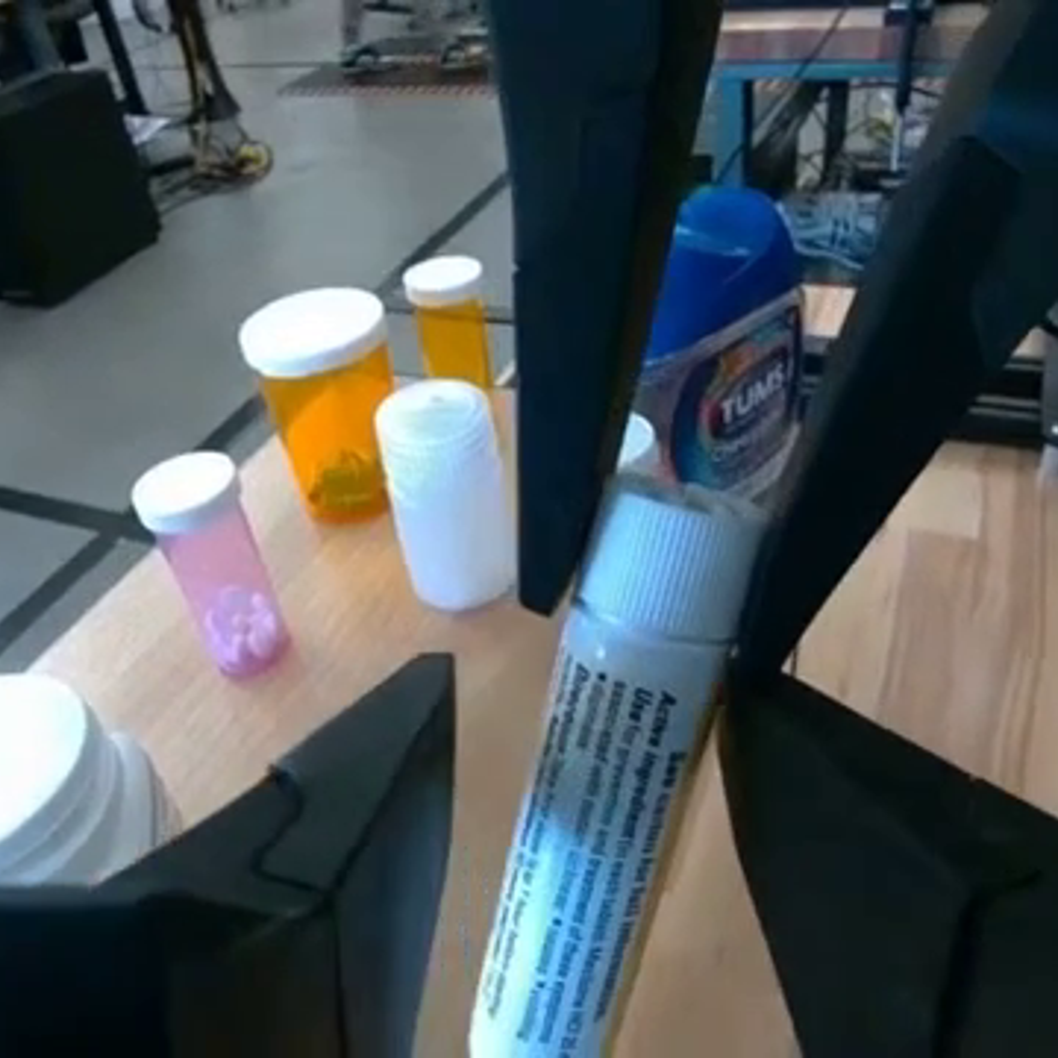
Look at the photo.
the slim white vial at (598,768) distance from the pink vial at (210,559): 0.174 metres
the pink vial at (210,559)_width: 0.023 metres
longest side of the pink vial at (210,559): 0.065 metres
